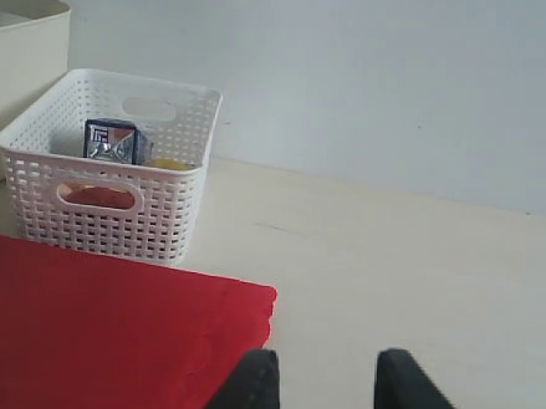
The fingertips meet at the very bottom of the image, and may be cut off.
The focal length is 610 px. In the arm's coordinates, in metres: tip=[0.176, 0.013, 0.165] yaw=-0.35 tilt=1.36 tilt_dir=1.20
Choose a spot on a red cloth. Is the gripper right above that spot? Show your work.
Red cloth: at (55, 361)
Going straight down, the gripper lands: below the image
Offset right in the image ≈ -0.132 m
Offset up in the image ≈ 0.188 m
Image right, in the arm's axes = (cos(yaw), sin(yaw)) = (cos(-0.35), sin(-0.35)) = (0.939, -0.343)
Image up, in the arm's axes = (-sin(yaw), cos(yaw)) = (0.343, 0.939)
Move = offset right × image right + offset up × image up = -0.132 × (0.939, -0.343) + 0.188 × (0.343, 0.939) = (-0.059, 0.222) m
New position = tip + move = (0.176, 0.013) + (-0.059, 0.222) = (0.117, 0.235) m
Distance to move = √((-0.059)² + 0.222²) = 0.230 m
Lined up (within 0.02 m)? 0.230 ≥ 0.02, so no
